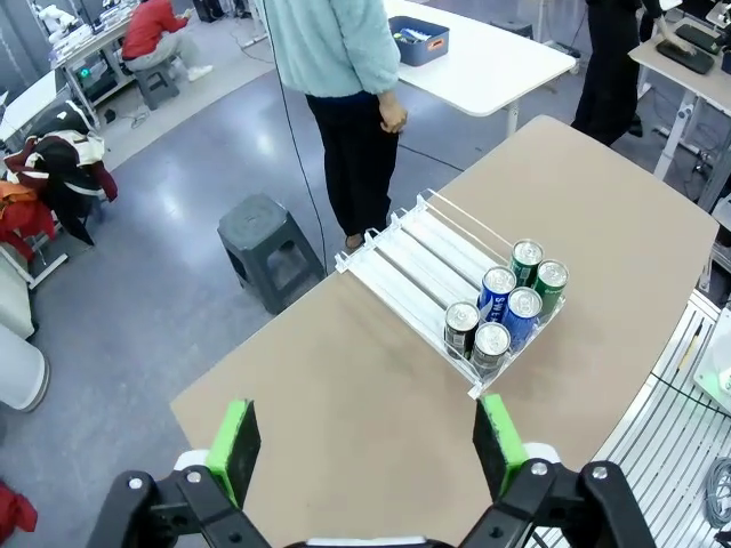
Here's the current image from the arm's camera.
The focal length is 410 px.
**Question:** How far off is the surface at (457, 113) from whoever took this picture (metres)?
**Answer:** 2.508 m.

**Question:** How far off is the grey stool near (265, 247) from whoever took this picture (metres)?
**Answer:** 1.585 m.

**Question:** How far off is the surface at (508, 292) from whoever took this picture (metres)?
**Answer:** 0.592 m.

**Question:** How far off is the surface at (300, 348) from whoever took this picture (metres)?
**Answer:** 0.743 m.

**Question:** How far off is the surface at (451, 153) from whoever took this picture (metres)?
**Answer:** 2.296 m.

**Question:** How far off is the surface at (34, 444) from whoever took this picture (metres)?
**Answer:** 1.541 m.

